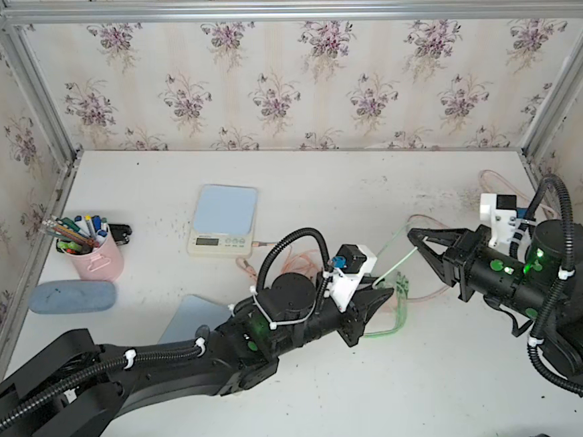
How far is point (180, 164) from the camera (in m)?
1.200
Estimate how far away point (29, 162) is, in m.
1.091
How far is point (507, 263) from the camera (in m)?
0.581
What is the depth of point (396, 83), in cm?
112.9
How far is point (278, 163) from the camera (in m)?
1.205
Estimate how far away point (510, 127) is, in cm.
122.3
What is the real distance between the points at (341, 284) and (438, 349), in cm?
37.7
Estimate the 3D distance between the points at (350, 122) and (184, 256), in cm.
51.6
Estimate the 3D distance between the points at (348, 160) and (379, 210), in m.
0.176
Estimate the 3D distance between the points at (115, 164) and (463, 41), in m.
0.857
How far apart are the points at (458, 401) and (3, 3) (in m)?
1.105
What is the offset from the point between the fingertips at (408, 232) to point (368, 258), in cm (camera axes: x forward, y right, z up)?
-3.1, -6.2, -3.1
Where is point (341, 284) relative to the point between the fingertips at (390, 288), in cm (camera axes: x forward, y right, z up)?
-8.2, -8.3, 2.0
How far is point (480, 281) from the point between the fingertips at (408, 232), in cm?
12.0
